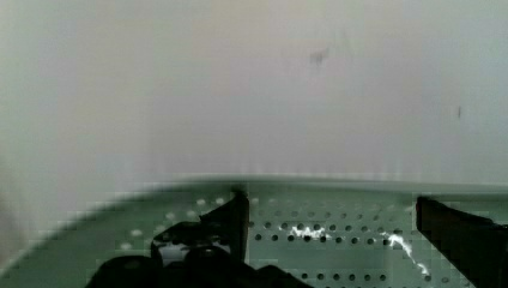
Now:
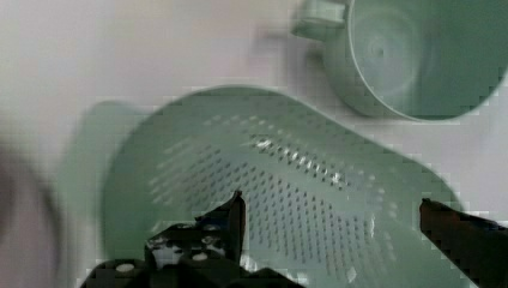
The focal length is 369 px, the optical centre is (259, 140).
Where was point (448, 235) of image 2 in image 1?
on the gripper
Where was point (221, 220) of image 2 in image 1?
on the gripper
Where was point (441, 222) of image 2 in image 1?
on the gripper
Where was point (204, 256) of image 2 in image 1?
on the gripper
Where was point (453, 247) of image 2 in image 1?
on the gripper
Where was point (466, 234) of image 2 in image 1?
on the gripper
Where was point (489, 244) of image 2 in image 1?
on the gripper
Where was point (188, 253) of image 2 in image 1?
on the gripper
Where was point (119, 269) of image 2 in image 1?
on the gripper
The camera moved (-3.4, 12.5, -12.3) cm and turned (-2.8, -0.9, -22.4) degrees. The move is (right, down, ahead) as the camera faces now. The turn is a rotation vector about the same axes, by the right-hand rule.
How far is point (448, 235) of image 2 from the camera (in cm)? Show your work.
Match in image 1: it moves with the camera, so can't triangulate
Estimated depth ≈ 14.9 cm
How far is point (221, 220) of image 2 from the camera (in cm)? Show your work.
Match in image 1: it moves with the camera, so can't triangulate
Estimated depth ≈ 12.7 cm
